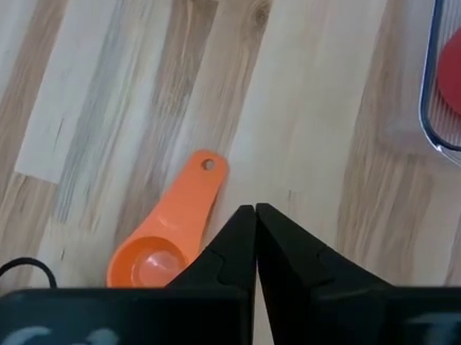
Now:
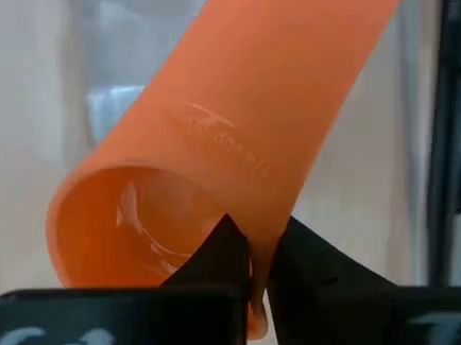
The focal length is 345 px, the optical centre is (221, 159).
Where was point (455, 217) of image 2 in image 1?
out of view
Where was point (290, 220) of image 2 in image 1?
on the gripper
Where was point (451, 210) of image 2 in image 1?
out of view
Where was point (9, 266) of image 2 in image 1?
[305, 115]
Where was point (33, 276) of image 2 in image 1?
[322, 127]
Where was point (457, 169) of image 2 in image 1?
out of view
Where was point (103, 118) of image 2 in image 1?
[415, 21]
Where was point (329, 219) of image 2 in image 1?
out of view
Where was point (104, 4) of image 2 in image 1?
out of view
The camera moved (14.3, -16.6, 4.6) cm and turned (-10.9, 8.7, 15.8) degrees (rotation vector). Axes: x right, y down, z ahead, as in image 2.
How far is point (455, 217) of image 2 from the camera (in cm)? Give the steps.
Same point in image 1: out of view, so can't triangulate
Depth ≈ 23.1 cm
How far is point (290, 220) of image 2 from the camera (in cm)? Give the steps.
Same point in image 1: it moves with the camera, so can't triangulate
Depth ≈ 9.0 cm
